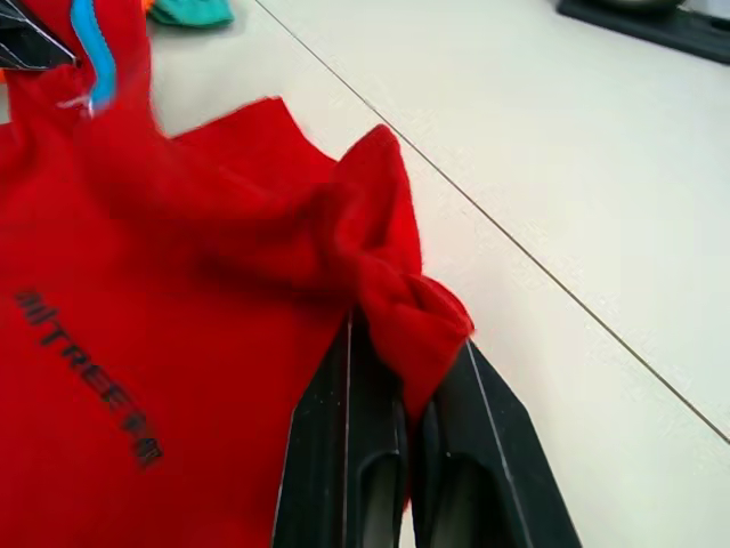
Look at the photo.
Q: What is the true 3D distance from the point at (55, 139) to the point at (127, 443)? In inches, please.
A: Just about 6.2 inches.
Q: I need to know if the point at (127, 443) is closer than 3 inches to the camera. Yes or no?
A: No
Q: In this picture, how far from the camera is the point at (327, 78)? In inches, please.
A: Roughly 12.6 inches.
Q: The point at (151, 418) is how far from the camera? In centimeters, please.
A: About 14.0 centimeters.
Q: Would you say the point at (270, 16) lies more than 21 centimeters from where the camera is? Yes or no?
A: Yes
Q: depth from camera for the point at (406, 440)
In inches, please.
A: Close to 2.5 inches.
